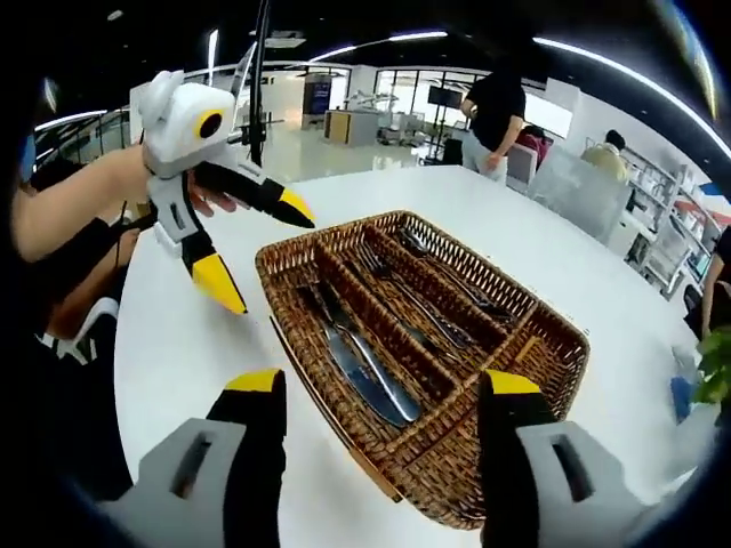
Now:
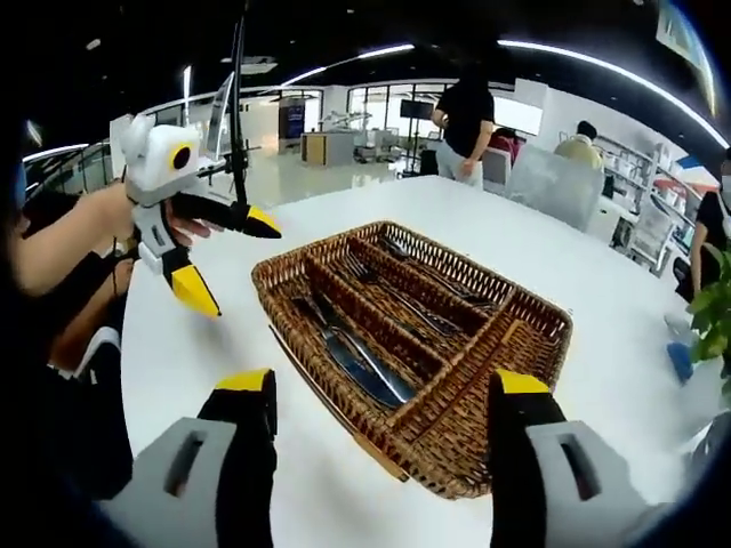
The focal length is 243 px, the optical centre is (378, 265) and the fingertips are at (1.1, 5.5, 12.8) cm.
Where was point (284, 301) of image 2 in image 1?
[289, 291]
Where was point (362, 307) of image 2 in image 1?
[373, 308]
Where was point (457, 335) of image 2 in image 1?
[471, 347]
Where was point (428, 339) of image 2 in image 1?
[441, 351]
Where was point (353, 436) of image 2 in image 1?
[349, 450]
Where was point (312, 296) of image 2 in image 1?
[319, 286]
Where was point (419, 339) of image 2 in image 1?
[432, 354]
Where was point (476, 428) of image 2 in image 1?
[478, 453]
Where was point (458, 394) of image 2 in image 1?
[465, 414]
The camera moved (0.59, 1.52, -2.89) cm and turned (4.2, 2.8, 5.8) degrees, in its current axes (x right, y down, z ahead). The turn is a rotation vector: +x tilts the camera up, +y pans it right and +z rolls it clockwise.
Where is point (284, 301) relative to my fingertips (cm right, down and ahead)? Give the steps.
Same point in image 1: (289, 291)
Lens distortion: too large to triangulate
Estimated depth ~ 30.6 cm
Right of the camera ~ -12.6 cm
Down from the camera ~ 4.9 cm
Offset = (right, down, depth) - fingertips = (-12.6, 4.9, 30.6) - (1.1, 5.5, 12.8) = (-13.7, -0.6, 17.8) cm
Between the fingers? no
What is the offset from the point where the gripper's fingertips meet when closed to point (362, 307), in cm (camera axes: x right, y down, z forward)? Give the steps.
Same point in image 1: (373, 308)
Lens distortion: small
Corrected for the turn = (373, 308) rotated by (-4.2, -2.8, -5.8) degrees = (366, 328)
Shift in y = 328 - 307 = 21 px
Pixels from centre = 328 - 265 = 63 px
Depth = (focal length * move down - pixels from centre * move ahead) / shift = (243 * 1.52 - 63 * (-2.89)) / 21 = (369.36 - (-182.07)) / 21 = 551.43 / 21 = 26.3 cm
Right of the camera = (x - centre x) * depth / focal length = (362 - 378) * 26.3 / 243 = -1.7 cm
Down from the camera = (y - centre y) * depth / focal length = (307 - 265) * 26.3 / 243 = 4.5 cm
Offset = (right, down, depth) - fingertips = (-1.7, 4.5, 26.3) - (1.1, 5.5, 12.8) = (-2.8, -1.0, 13.5) cm
Between the fingers? no
